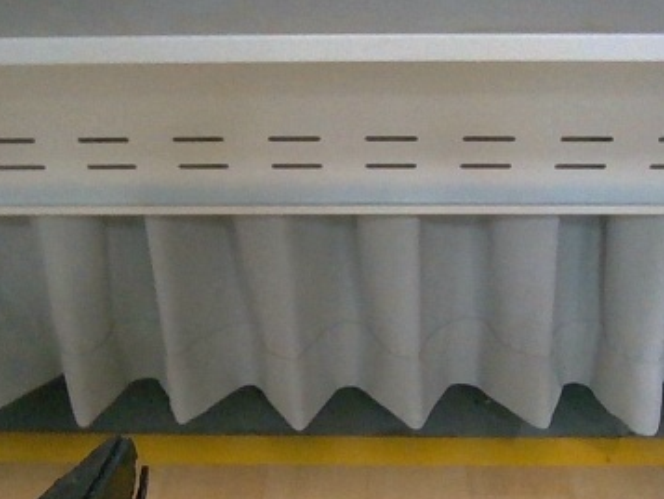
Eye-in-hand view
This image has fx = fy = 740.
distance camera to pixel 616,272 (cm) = 79.7
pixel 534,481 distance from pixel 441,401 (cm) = 14.7
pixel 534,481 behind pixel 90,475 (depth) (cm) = 74.2
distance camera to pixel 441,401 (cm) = 91.4
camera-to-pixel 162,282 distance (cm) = 83.3
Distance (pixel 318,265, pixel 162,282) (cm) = 17.6
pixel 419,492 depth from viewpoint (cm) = 82.4
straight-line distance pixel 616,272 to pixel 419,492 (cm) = 32.7
